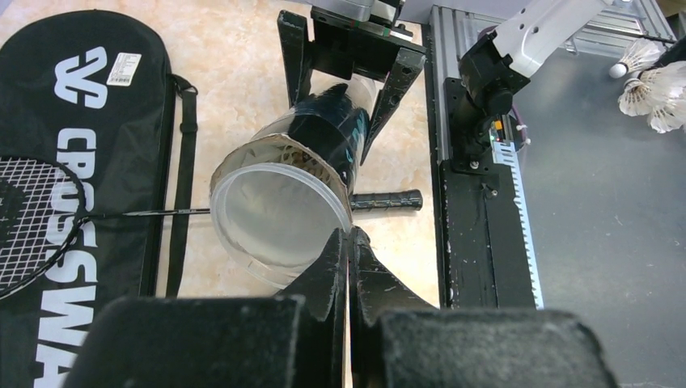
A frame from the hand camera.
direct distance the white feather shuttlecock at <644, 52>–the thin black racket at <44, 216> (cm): 104.0
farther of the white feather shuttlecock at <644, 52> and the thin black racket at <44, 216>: white feather shuttlecock
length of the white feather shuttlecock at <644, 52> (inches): 4.2
